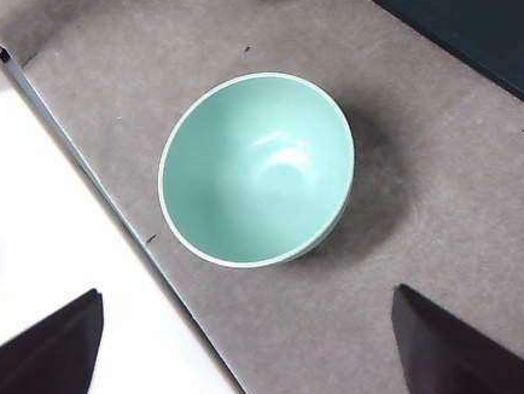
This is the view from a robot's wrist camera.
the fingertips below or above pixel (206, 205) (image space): below
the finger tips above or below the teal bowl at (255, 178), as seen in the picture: below
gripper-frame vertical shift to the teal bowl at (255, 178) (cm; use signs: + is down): 6
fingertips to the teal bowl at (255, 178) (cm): 25
